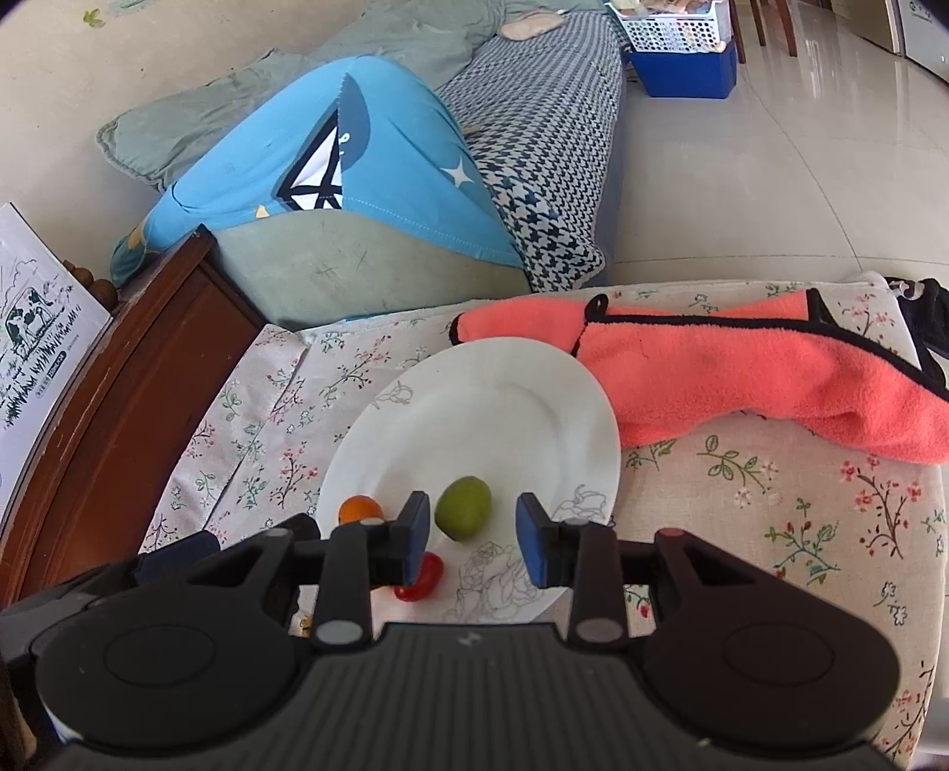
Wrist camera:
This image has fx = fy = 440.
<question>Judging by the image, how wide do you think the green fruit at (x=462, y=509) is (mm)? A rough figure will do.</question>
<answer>35 mm.</answer>
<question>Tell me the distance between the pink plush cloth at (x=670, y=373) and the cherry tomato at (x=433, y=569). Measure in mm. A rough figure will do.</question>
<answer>162 mm.</answer>
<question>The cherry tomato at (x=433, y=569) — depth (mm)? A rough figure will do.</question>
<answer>222 mm.</answer>
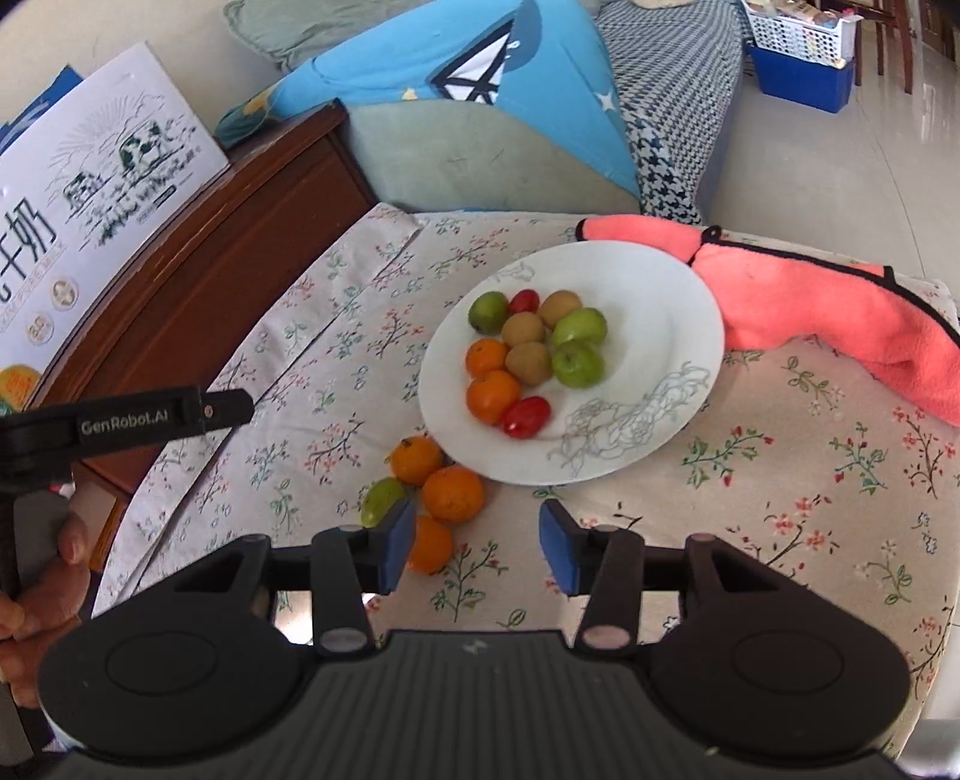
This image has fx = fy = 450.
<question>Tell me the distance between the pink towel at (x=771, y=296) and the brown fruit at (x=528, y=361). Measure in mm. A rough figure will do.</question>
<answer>161 mm.</answer>
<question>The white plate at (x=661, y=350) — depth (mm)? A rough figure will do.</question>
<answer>256 mm.</answer>
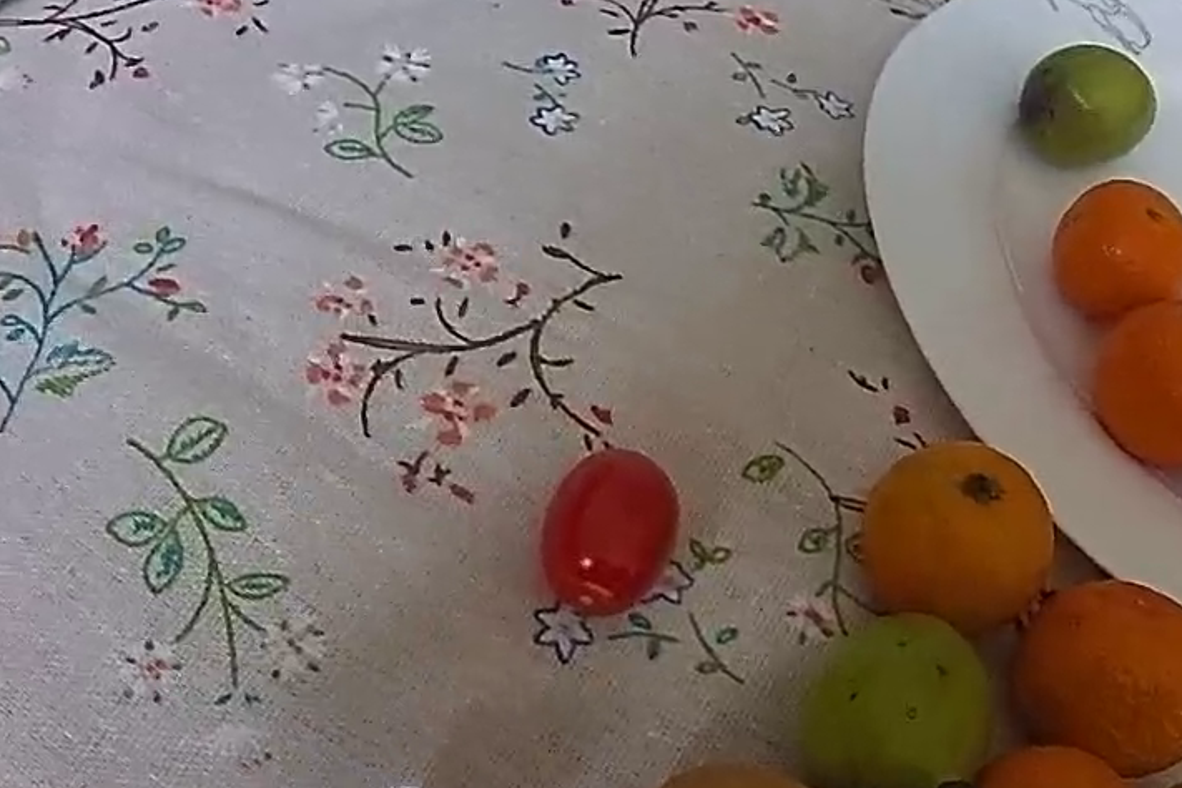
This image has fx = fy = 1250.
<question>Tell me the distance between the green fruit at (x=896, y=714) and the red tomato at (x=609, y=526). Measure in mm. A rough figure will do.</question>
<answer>50 mm.</answer>
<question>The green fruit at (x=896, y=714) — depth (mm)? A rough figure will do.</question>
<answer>170 mm.</answer>
